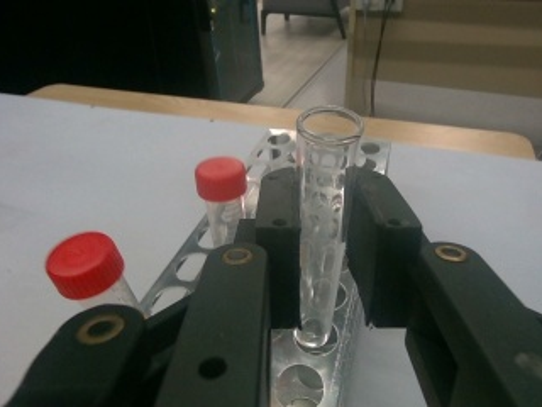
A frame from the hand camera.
The estimated depth of the spot at x=493, y=133 from the camera is 45.8 centimetres.
The estimated depth of the spot at x=380, y=224 from the camera is 7.5 centimetres.
The estimated depth of the metal tube rack @ x=276, y=148 from the camera is 28.7 centimetres.
The estimated depth of the spot at x=121, y=126 from the camera is 50.1 centimetres.
The estimated depth of the spot at x=380, y=217 from the camera is 7.7 centimetres.
The estimated depth of the spot at x=359, y=24 from the camera is 137.3 centimetres.
The spot at x=117, y=189 sits deeper in the scene than the spot at x=337, y=321, by 22.7 centimetres.
The distance of the spot at x=380, y=217 from the spot at x=121, y=126 is about 49.0 centimetres.
